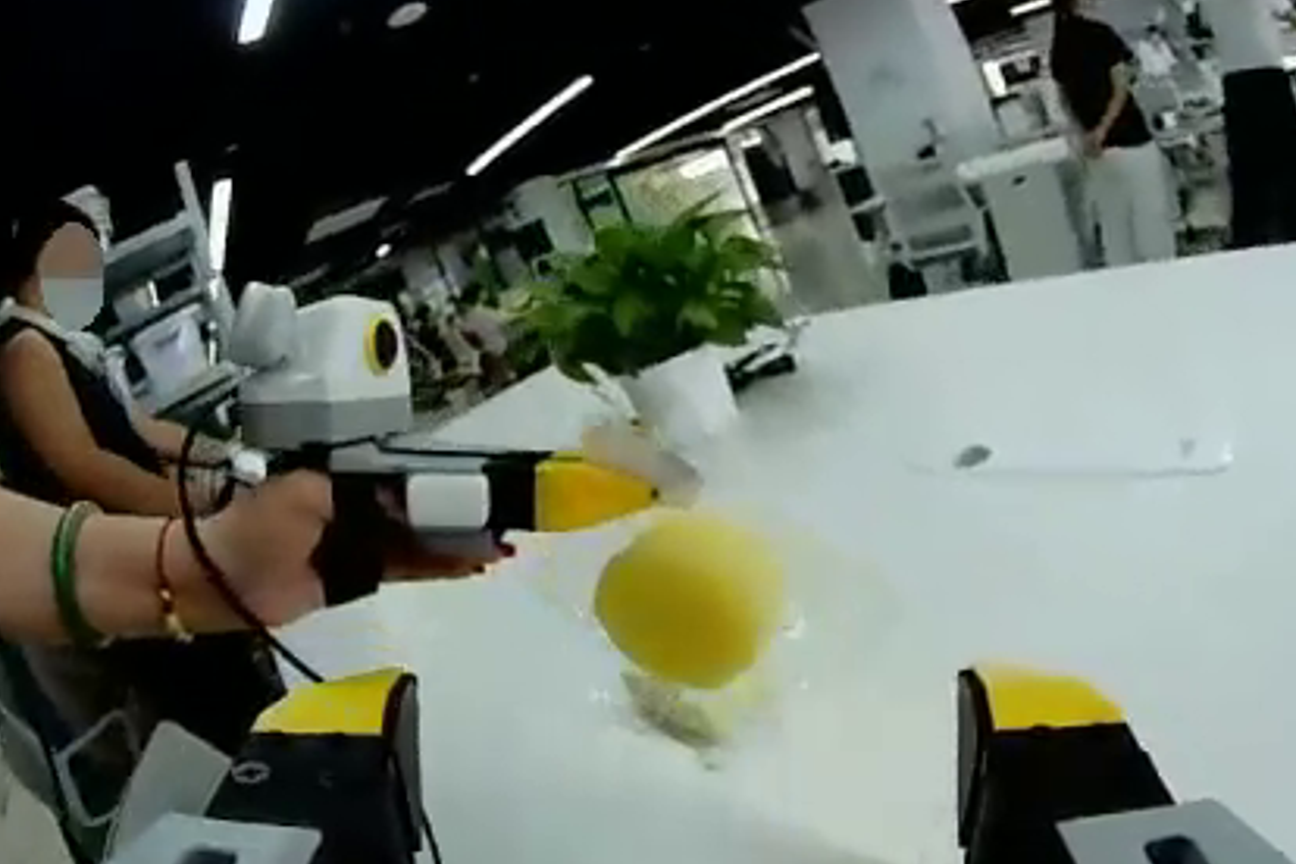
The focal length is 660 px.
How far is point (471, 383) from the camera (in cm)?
554.0
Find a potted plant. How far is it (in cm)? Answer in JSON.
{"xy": [637, 308], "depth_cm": 81.8}
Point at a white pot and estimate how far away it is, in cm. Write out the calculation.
Location: (687, 399)
Endpoints: (642, 418), (726, 384)
Size in pixels = sqrt((726 - 642)**2 + (418 - 384)**2) = 91 px
Real size ~ 12.8 cm
Depth = focal length * real size / size in pixels = 660 * 12.8 / 91 = 92.8 cm
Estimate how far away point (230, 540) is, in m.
0.228
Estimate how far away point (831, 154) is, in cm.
520.4
